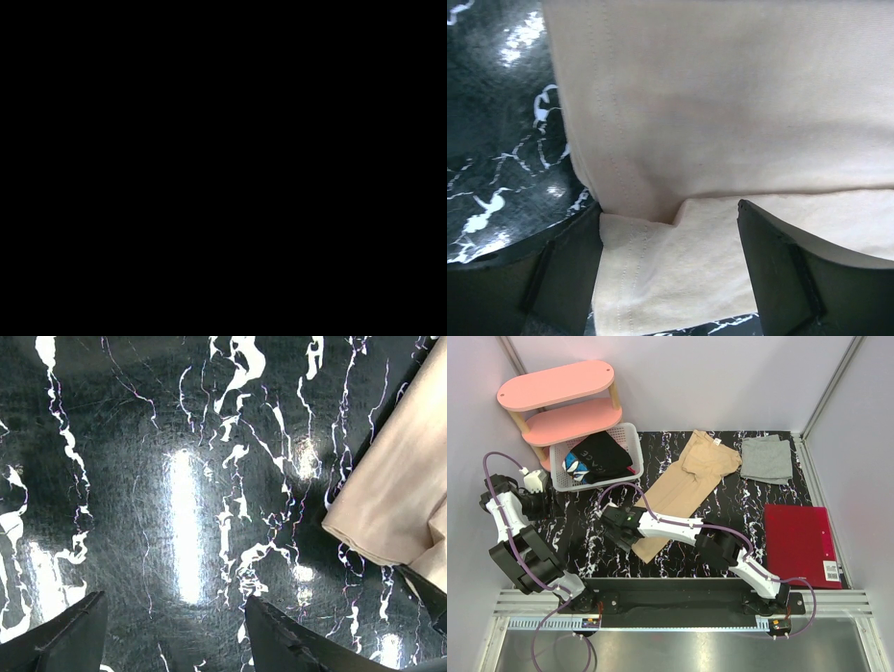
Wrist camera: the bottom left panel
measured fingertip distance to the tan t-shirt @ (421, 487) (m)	0.277
